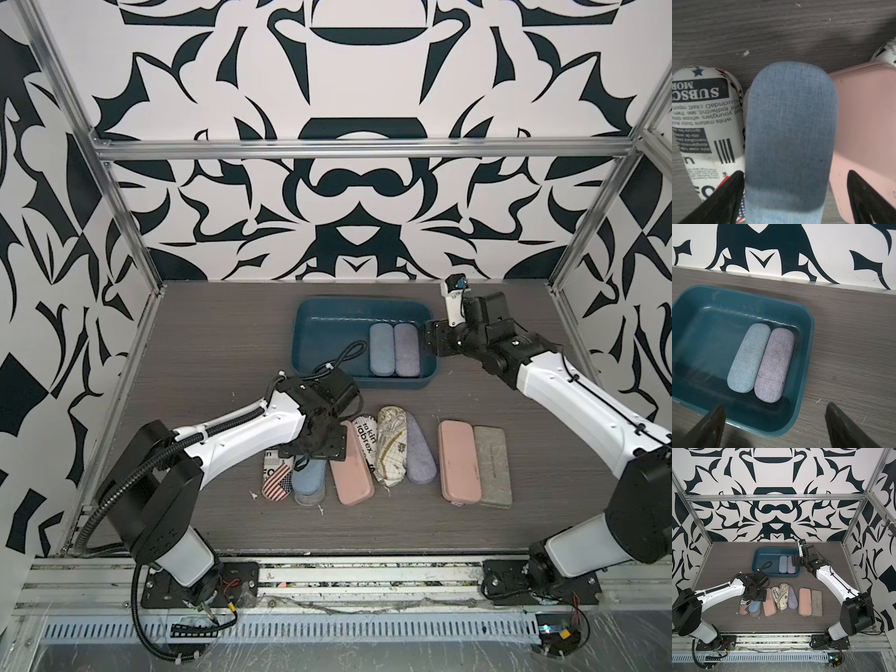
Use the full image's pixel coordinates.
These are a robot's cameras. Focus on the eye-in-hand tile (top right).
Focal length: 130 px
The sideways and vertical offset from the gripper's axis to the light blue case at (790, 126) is 0.00 m to the left and 0.05 m up.
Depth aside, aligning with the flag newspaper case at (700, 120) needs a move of 0.07 m to the left and 0.03 m up.
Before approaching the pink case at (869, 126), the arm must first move 0.05 m to the right and 0.04 m up.
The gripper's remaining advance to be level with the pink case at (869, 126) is 0.01 m.
